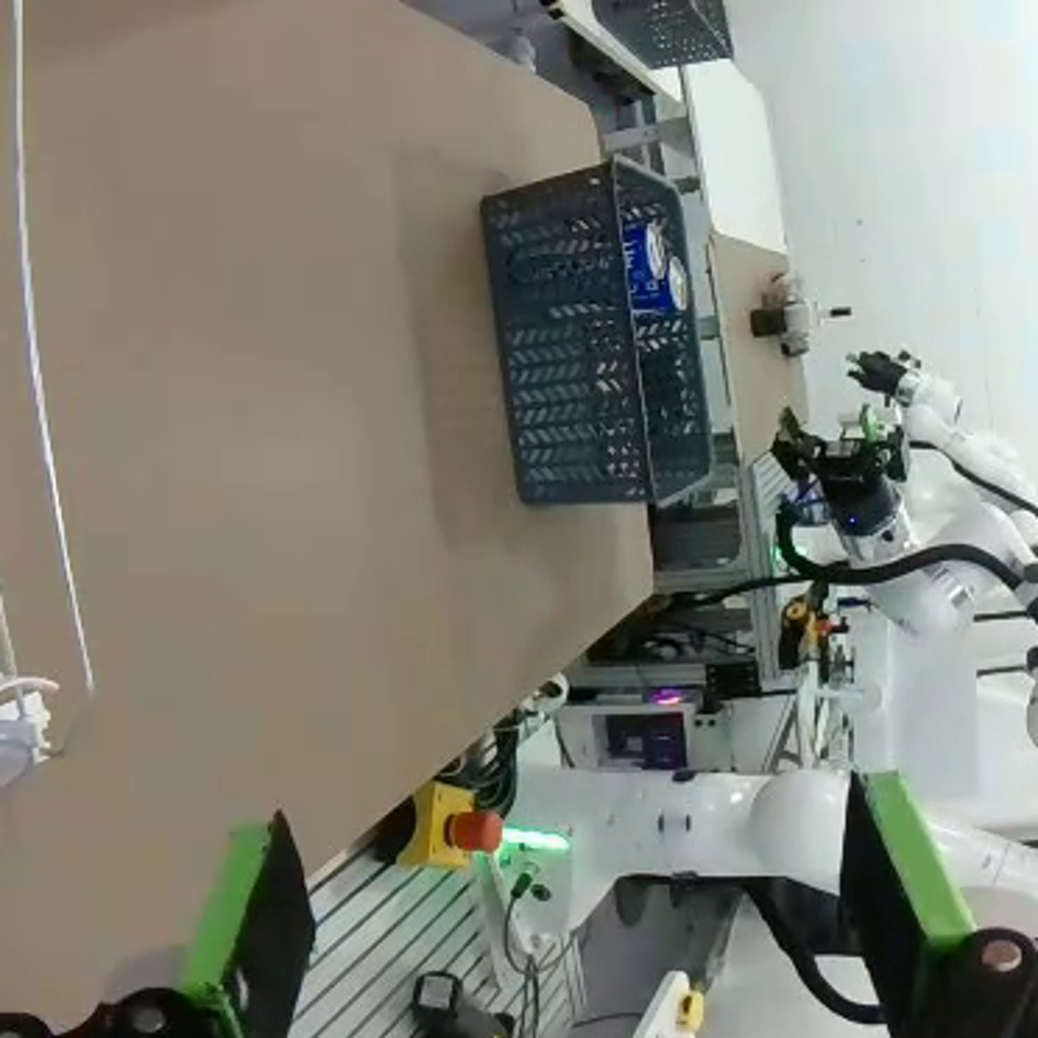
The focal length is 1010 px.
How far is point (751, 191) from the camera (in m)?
2.993
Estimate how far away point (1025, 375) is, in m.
3.819
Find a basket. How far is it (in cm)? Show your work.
Pixel: (606, 408)
Endpoints: (576, 171), (619, 500)
Size in pixels = sqrt((619 - 576)**2 + (500 - 171)**2) = 332 px
Actual size ~ 28.5 cm
Distance from the camera = focal length * actual size / size in pixels = 1010 * 28.5 / 332 = 86.7 cm
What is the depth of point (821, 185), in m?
4.065
